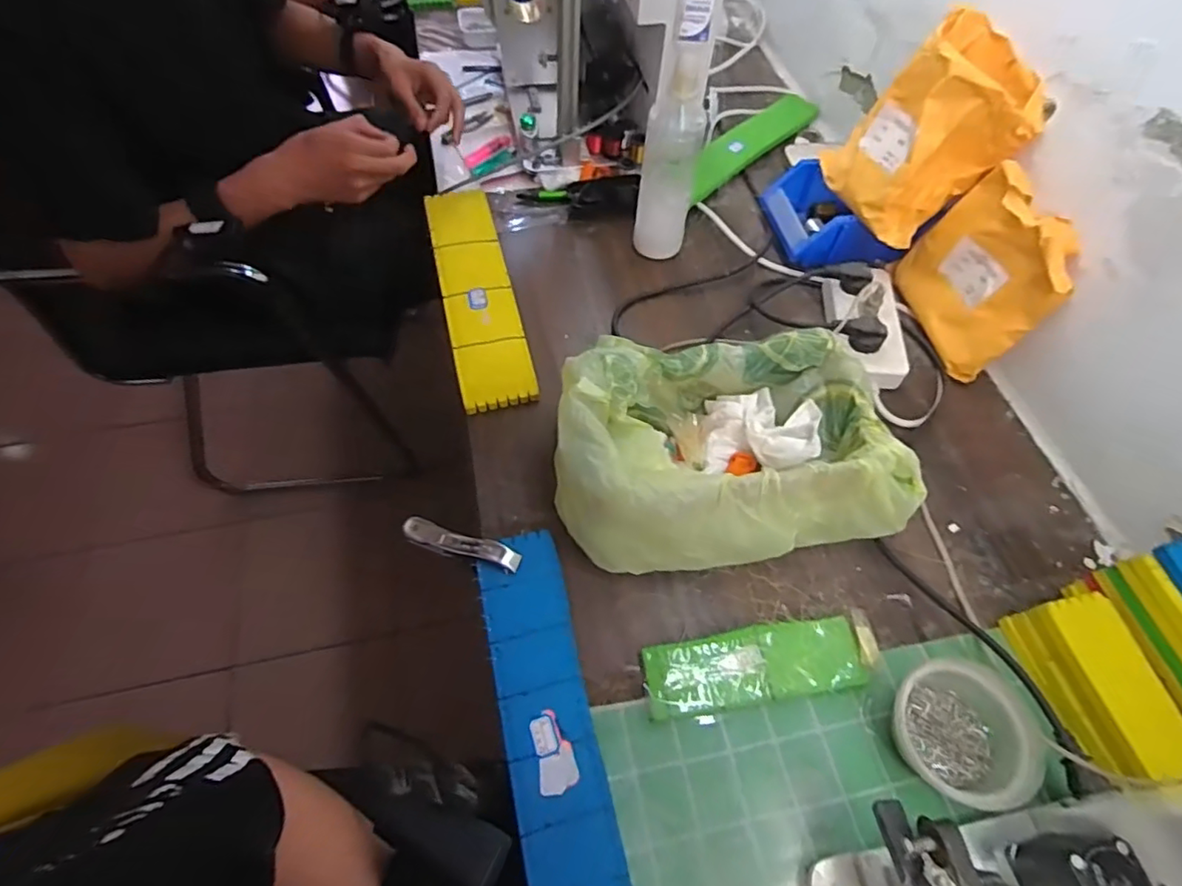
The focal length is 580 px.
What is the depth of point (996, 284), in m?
0.597
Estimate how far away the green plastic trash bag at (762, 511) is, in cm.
52.5
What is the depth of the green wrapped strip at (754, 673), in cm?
48.0
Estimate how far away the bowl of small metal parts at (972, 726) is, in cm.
44.1
